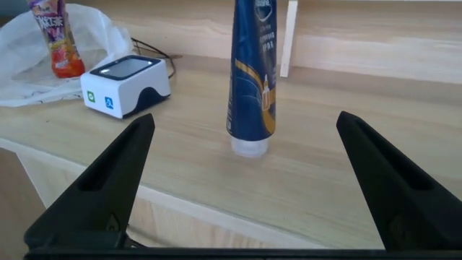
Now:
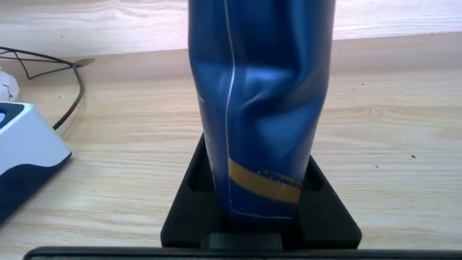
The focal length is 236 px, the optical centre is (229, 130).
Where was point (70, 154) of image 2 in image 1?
[170, 94]
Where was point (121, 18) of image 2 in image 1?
[208, 32]
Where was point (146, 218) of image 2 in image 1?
[207, 125]
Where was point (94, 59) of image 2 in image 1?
[182, 56]
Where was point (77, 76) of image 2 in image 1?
[172, 63]
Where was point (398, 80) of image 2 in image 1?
[385, 98]
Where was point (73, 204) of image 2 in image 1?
[170, 114]
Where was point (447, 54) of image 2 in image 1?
[431, 92]
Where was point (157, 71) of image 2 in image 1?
[223, 68]
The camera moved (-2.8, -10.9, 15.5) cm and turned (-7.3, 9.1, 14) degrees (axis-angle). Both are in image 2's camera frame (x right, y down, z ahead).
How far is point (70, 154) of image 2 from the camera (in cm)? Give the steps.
Same point in image 1: (170, 94)
Lens distortion: small
Without the rotation = (170, 94) rotated by (7.3, -9.1, -14) degrees = (115, 81)
Disparity in y = 81 − 154 = -73 px
Pixels from centre = 81 − 130 = -49 px
Depth = (focal length × move down − pixels from centre × move ahead) ÷ disparity = (236 × (-10.9) − (-49) × 15.5) ÷ (-73) = (-2572.4 − (-759.5)) ÷ (-73) = -1812.9 ÷ (-73) = 24.8 cm
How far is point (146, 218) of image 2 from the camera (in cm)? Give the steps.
Same point in image 1: (207, 125)
Lens distortion: small
Without the rotation = (207, 125) rotated by (7.3, -9.1, -14) degrees = (164, 105)
Disparity in y = 105 − 218 = -113 px
Pixels from centre = 105 − 130 = -25 px
Depth = (focal length × move down − pixels from centre × move ahead) ÷ disparity = (236 × (-10.9) − (-25) × 15.5) ÷ (-113) = (-2572.4 − (-387.5)) ÷ (-113) = -2184.9 ÷ (-113) = 19.3 cm
